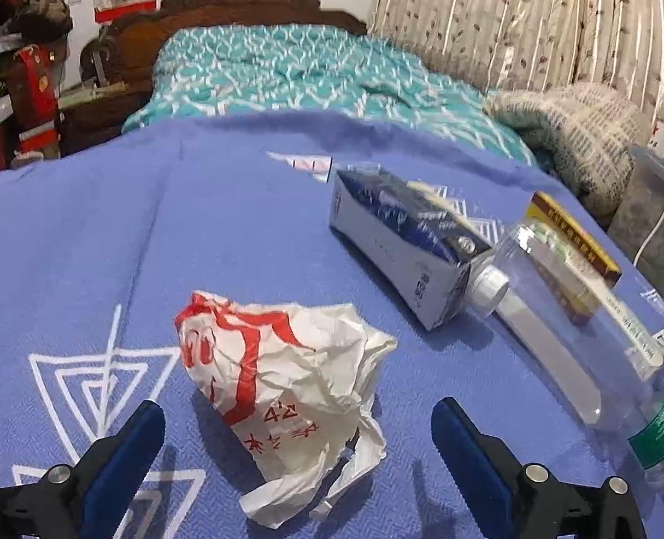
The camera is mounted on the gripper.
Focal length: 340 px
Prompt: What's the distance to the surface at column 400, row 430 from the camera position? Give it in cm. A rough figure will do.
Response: About 14 cm

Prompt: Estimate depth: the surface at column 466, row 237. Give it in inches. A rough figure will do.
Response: About 7 in

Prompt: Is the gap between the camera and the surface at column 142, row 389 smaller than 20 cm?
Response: Yes

